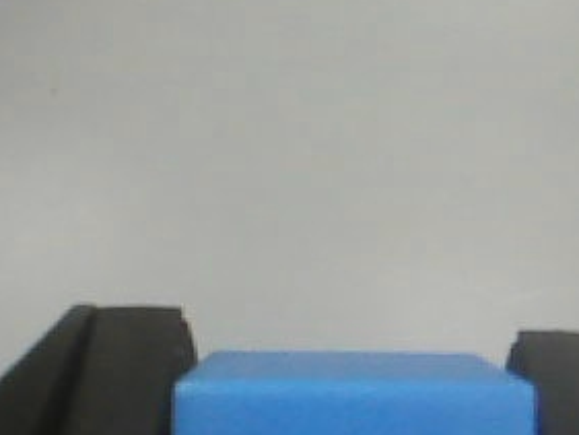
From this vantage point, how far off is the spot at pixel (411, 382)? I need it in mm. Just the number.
93
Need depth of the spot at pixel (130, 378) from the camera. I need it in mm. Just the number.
96
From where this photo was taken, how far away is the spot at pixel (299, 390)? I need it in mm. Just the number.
92
